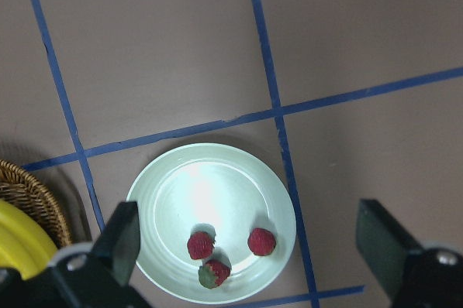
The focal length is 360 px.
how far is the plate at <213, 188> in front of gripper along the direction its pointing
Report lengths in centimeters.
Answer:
24.8 centimeters
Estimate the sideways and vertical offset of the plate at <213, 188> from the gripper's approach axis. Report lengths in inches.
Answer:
1.0 inches left and 3.6 inches down
